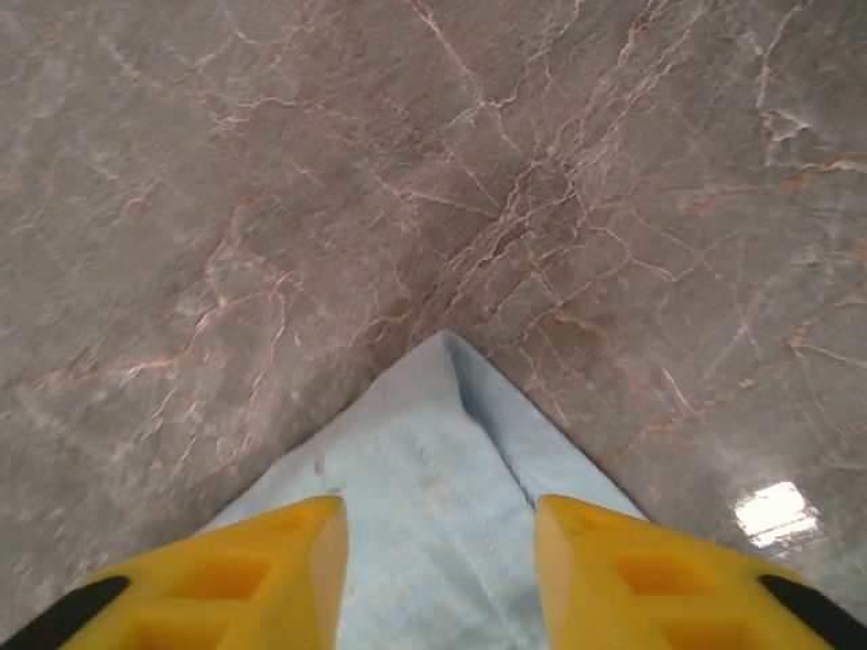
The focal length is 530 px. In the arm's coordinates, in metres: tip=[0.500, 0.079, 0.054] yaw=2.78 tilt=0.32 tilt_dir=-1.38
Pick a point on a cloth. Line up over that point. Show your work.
Cloth: pixel (440, 461)
Going straight down, the gripper lands at: (462, 449)
Offset right in the picture: about -0.005 m
Offset up in the picture: about -0.003 m
Picture right, in the arm's axes = (cos(yaw), sin(yaw)) = (cos(2.78), sin(2.78)) = (-0.935, 0.354)
Picture up, in the arm's axes = (-sin(yaw), cos(yaw)) = (-0.354, -0.935)
Move = offset right * picture right + offset up * picture up = -0.005 * (-0.935, 0.354) + (-0.003) * (-0.354, -0.935) = (0.006, 0.001) m
Target = tip + move = (0.500, 0.079) + (0.006, 0.001) = (0.506, 0.080) m
Distance to move = sqrt(0.006^2 + 0.001^2) = 0.006 m
Lined up to begin with (within 0.02 m)? 0.006 < 0.02, so yes
